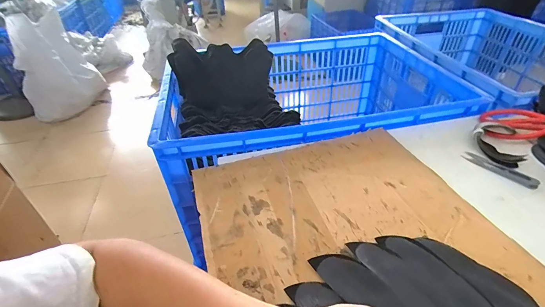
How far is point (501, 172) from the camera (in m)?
0.449
